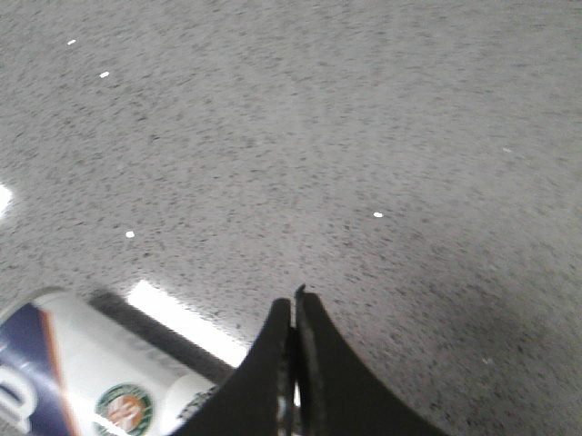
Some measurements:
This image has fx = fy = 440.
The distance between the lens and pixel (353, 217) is 29.2 cm.
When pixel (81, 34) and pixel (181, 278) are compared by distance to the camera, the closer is pixel (181, 278).
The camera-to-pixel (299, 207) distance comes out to 29.7 cm.
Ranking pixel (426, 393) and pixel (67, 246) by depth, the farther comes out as pixel (67, 246).
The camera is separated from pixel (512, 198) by 28.5 cm.
